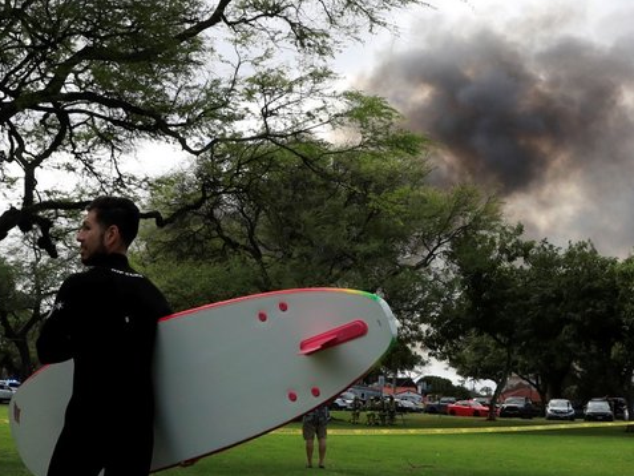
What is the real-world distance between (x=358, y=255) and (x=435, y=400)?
46.9m

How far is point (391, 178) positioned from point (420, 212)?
6.00m

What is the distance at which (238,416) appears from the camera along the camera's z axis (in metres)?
4.18

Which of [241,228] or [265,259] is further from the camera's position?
[265,259]

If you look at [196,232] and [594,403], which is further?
[594,403]

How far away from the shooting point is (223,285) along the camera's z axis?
103 feet

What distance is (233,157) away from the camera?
15969 mm

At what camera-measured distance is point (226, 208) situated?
61.2 feet

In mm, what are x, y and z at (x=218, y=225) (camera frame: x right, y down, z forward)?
(-1880, -244, 17092)

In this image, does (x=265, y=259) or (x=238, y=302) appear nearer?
(x=238, y=302)

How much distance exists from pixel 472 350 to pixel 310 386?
59234 millimetres

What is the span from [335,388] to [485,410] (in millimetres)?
51146

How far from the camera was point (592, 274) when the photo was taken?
38807mm

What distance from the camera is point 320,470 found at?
512 inches

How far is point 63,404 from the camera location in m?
4.69

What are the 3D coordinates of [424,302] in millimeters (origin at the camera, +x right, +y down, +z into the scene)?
(4289, 2561, 35668)

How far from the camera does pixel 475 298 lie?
132 ft

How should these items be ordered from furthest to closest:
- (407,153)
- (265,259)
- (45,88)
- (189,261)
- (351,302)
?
1. (265,259)
2. (189,261)
3. (407,153)
4. (45,88)
5. (351,302)

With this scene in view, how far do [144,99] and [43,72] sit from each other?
1.72 metres

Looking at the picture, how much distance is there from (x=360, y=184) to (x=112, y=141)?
6620mm

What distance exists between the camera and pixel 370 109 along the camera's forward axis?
1690 centimetres

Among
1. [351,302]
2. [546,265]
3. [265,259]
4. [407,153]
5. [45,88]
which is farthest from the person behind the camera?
[546,265]

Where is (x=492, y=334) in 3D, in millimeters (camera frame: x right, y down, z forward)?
(8172, 4480, 41750)
